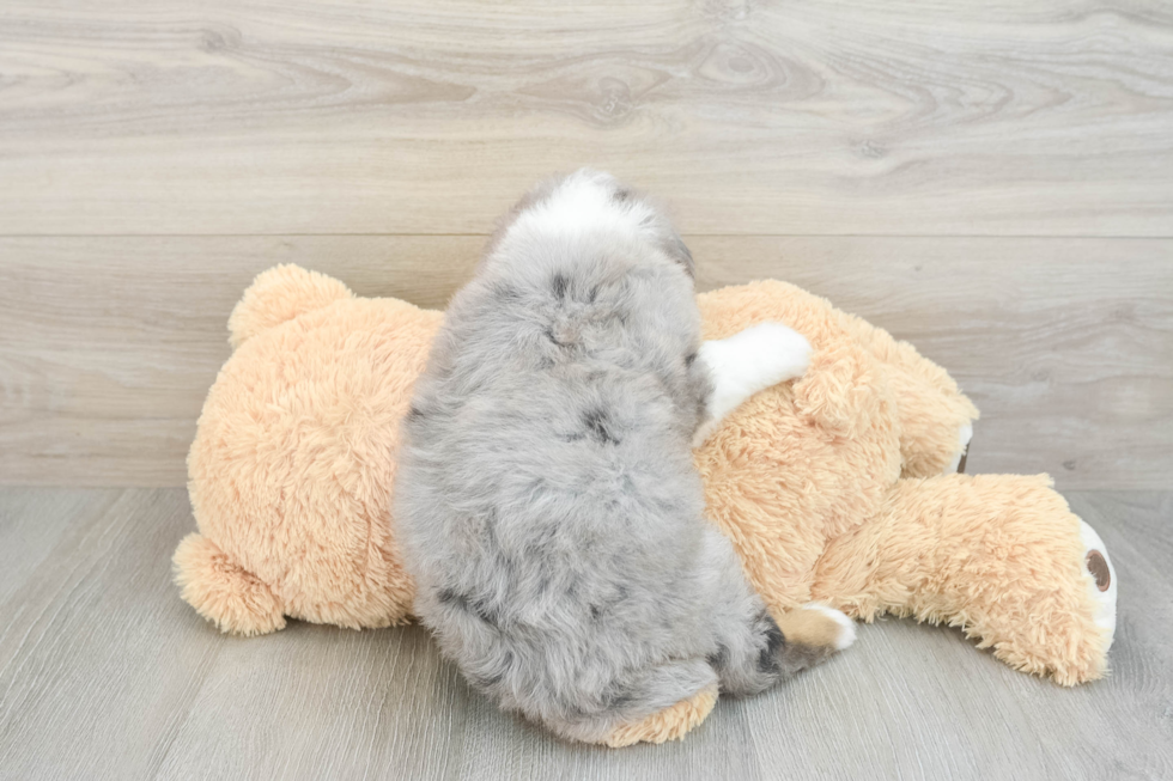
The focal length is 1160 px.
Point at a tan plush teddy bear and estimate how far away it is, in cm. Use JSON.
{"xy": [764, 488], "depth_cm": 68.7}
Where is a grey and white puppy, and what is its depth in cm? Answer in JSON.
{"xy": [587, 471], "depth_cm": 59.4}
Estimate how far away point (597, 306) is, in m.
0.610
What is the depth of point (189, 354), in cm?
86.1
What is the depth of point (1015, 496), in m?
0.719
